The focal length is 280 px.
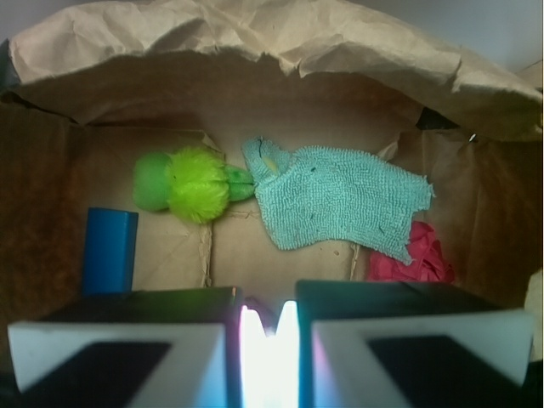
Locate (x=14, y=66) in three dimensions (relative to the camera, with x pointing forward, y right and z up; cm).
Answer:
(10.6, -10.3, 5.9)

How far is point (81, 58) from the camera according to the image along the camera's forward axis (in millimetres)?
104

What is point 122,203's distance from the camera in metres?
0.208

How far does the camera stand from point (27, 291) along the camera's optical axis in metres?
0.165

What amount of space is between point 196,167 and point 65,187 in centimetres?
10.6

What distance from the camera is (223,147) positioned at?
0.684 ft

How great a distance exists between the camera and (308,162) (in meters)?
0.189

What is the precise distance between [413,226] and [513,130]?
0.250 feet

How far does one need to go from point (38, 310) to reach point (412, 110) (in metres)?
0.285

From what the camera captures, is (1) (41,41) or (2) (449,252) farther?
(2) (449,252)

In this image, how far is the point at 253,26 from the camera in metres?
0.106

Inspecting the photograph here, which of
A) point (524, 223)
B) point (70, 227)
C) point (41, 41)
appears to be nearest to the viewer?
point (41, 41)

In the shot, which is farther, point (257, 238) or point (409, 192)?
point (257, 238)

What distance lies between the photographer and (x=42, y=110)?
0.150 meters

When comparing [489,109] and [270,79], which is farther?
[270,79]

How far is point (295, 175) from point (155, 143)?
0.347 ft

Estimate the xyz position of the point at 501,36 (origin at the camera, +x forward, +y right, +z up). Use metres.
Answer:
(0.214, 0.212, 0.149)

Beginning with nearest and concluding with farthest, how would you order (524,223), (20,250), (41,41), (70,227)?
(41,41) < (524,223) < (20,250) < (70,227)

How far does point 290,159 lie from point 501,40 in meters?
0.219

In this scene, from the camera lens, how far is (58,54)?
10.5cm

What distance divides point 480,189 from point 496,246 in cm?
3.6

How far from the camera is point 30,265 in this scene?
0.553 ft

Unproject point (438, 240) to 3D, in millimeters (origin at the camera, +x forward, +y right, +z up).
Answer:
(171, 112, -21)
